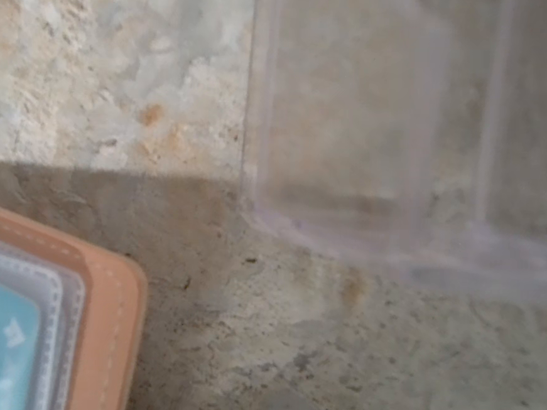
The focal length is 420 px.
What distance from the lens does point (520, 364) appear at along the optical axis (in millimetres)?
100

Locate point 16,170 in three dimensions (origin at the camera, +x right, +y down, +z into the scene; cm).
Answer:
(-6.1, -0.8, 9.0)

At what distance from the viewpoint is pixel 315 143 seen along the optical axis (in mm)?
92

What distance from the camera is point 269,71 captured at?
9.1 cm

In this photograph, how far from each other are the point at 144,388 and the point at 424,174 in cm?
7.6

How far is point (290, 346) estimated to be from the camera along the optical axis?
96 millimetres

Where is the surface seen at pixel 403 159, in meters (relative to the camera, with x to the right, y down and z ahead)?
(0.025, -0.008, 0.093)

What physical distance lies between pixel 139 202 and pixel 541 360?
9.1 cm

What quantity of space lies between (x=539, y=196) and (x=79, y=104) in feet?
0.32

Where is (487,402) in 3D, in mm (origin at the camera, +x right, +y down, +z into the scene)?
(44, 40, 100)

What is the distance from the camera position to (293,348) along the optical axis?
0.315ft

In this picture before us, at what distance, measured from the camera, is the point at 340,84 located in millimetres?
92

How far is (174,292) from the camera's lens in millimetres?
94

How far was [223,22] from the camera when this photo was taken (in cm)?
9.0

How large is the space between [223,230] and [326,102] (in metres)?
0.03

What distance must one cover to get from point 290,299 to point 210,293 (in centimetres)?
1.8

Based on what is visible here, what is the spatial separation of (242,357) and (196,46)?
0.07m

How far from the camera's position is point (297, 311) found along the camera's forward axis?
9.5cm
